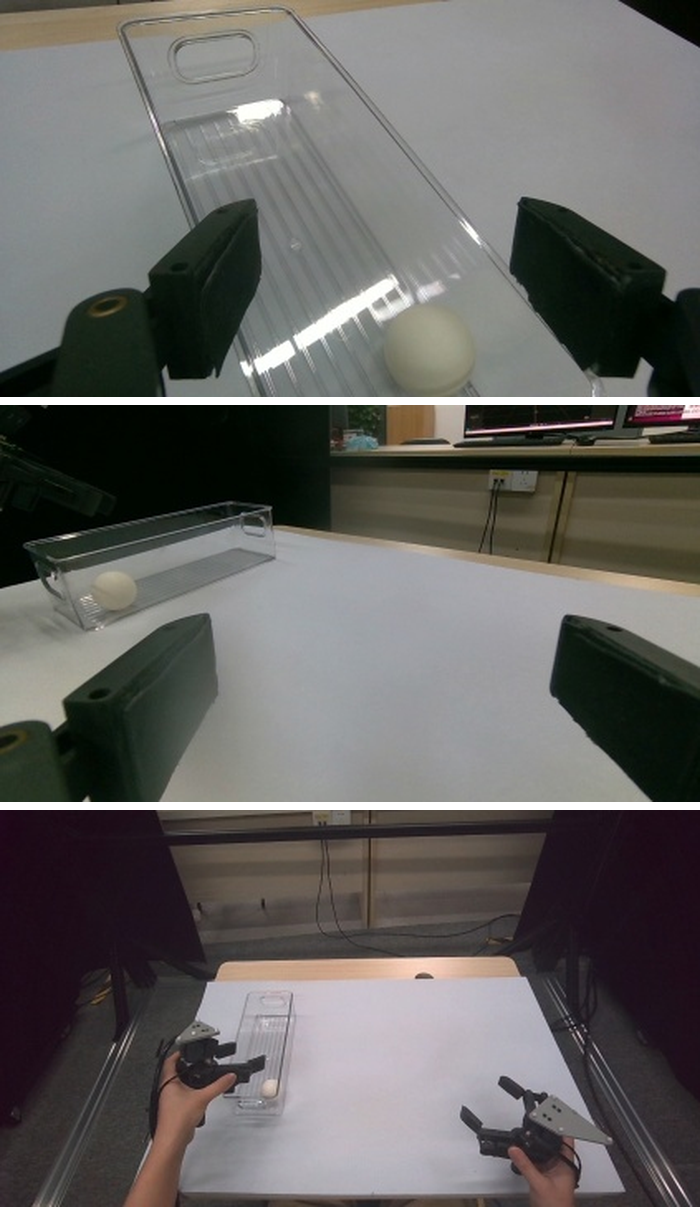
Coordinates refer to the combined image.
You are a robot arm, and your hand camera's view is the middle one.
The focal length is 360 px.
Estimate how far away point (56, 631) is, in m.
0.349
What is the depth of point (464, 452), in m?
1.479
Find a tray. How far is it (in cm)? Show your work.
Pixel: (189, 539)
Endpoints: (48, 588), (274, 542)
Span in pixels = sqrt((274 - 48)^2 + (588 - 542)^2) = 231 px
True span ≈ 25.4 cm
Distance from the camera = focal length * true span / span in pixels = 360 * 25.4 / 231 = 39.6 cm
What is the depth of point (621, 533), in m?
1.316
